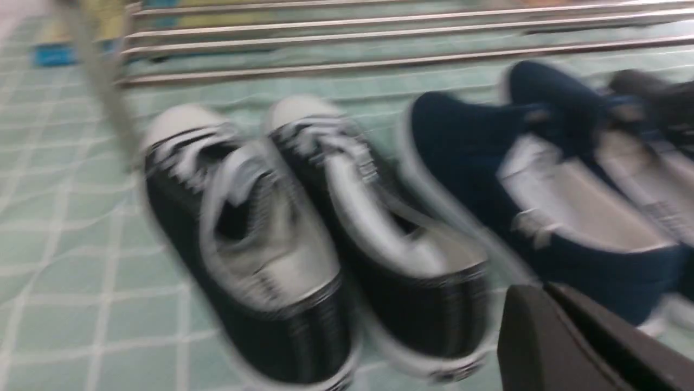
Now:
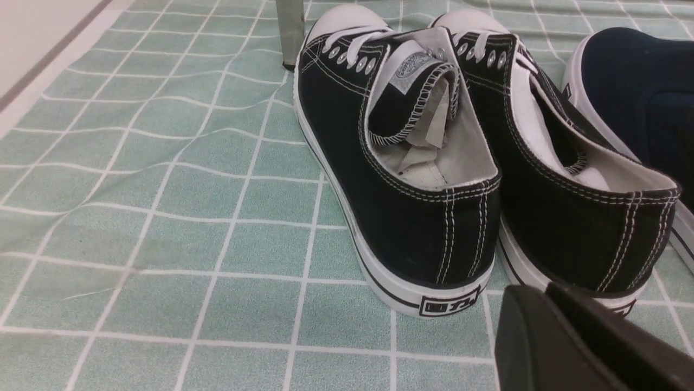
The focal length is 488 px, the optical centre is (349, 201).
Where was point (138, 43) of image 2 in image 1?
out of view
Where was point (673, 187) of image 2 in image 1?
[479, 261]
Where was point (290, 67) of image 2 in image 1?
[136, 168]
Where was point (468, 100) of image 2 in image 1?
[303, 200]
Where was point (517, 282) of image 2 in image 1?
[378, 355]
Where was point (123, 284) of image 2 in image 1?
out of view
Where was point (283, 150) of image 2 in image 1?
[140, 262]
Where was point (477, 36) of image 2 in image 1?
[307, 129]
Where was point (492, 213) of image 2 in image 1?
[337, 311]
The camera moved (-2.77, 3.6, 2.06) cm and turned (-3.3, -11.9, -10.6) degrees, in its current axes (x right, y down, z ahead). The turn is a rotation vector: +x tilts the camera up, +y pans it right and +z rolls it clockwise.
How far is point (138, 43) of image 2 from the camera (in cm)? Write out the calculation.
In image 1: out of view, so can't triangulate
Estimated depth ≈ 45.0 cm
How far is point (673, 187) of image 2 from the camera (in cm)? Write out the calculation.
In image 1: (479, 261)
Lens distortion: small
With the camera's turn undone = (479, 261) rotated by (3.3, 11.9, 10.6) degrees = (582, 271)
Shift in x = 582 - 673 = -91 px
Pixels from centre = 582 - 349 = 233 px
Depth = (focal length · move right - pixels from centre · move ahead) / shift = (488 · (-2.77) - 233 · 2.06) / (-91) = (-1351.76 - 479.98) / (-91) = -1831.74 / (-91) = 20.1 cm
